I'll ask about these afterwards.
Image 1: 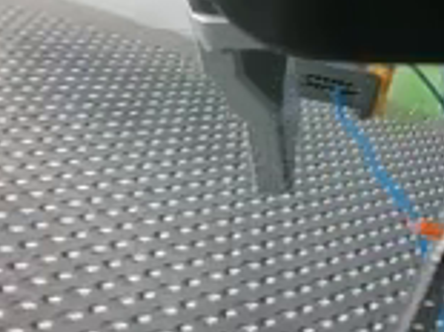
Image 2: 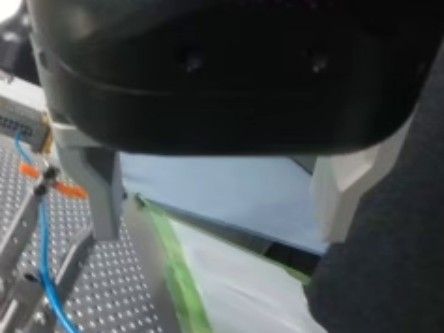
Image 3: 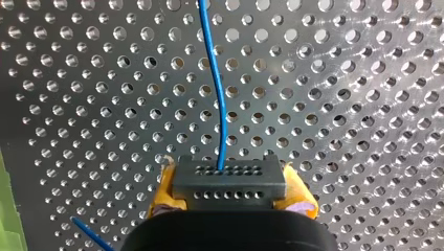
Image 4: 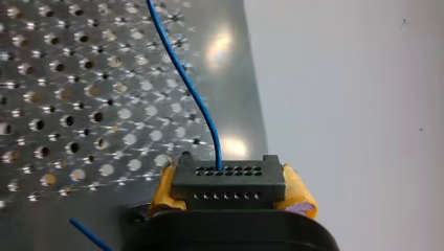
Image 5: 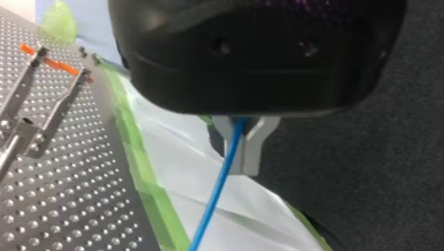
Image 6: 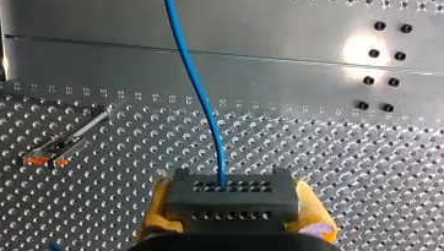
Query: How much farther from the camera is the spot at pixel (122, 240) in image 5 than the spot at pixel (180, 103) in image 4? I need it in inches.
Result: 5.3 inches
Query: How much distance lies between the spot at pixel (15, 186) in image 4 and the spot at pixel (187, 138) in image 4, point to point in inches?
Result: 4.9 inches
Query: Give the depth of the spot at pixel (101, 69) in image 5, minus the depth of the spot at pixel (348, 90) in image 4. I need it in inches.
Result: 20.3 inches
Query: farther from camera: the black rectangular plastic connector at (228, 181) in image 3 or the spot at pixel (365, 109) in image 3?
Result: the spot at pixel (365, 109) in image 3
